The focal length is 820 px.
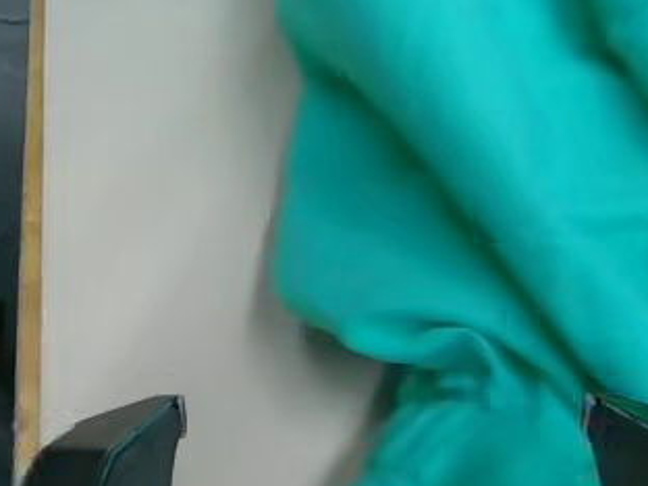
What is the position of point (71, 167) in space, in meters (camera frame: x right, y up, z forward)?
(-0.063, 0.019, 0.209)

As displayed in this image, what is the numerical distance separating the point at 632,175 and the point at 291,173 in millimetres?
76

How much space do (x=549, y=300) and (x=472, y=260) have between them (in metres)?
0.019

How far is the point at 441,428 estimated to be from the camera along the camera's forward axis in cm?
14.7

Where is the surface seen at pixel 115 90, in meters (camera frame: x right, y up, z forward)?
(-0.057, 0.041, 0.228)

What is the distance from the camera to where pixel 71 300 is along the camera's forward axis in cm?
18.4

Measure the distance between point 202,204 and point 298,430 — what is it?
2.67 inches

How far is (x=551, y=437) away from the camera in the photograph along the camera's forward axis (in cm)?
14.3

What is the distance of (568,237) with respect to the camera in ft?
0.503

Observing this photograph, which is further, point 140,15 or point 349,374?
point 140,15

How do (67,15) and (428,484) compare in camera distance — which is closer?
(428,484)

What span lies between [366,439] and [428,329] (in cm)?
2.5

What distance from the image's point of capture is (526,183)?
0.158m

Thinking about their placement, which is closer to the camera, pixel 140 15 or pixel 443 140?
pixel 443 140

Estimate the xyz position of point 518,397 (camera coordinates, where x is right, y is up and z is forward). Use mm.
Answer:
(36, -29, 148)

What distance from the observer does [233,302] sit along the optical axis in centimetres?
18.4

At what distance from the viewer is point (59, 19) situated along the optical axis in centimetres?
24.4

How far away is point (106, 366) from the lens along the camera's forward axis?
17.4 centimetres

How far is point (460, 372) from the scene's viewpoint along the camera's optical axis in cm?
15.4

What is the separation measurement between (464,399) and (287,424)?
3.6 cm

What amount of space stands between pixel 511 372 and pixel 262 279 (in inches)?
2.49
